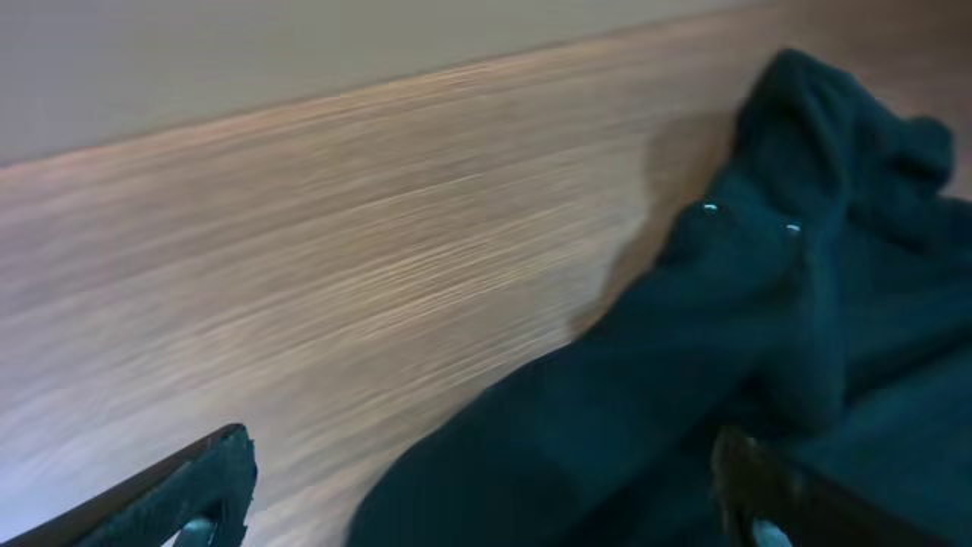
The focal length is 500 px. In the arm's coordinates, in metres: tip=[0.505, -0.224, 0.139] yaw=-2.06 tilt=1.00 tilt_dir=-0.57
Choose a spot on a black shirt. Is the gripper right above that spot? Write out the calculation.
Black shirt: at (714, 350)
Where the gripper would land: (443, 512)
Gap right in the image: about 0.128 m
Gap up in the image: about 0.073 m
Image right, in the arm's axes = (cos(yaw), sin(yaw)) = (cos(-2.06), sin(-2.06)) = (-0.470, -0.883)
Image up, in the arm's axes = (-sin(yaw), cos(yaw)) = (0.883, -0.470)
Move = gap right * image right + gap up * image up = 0.128 * (-0.470, -0.883) + 0.073 * (0.883, -0.470) = (0.004, -0.147) m
Goal = tip + move = (0.505, -0.224) + (0.004, -0.147) = (0.509, -0.371) m
Distance to move = sqrt(0.004^2 + (-0.147)^2) = 0.147 m
Lined up (within 0.02 m)? 0.147 >= 0.02, so no
